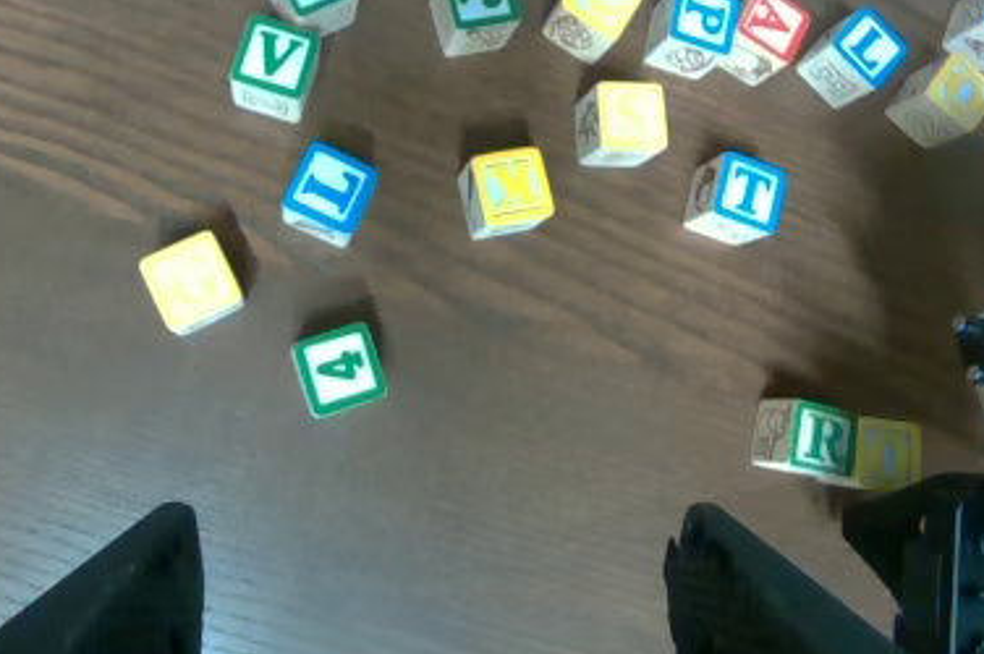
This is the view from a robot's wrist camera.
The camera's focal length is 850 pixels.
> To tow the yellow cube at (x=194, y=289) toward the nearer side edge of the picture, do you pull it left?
yes
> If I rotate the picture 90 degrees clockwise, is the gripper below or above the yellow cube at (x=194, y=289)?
below
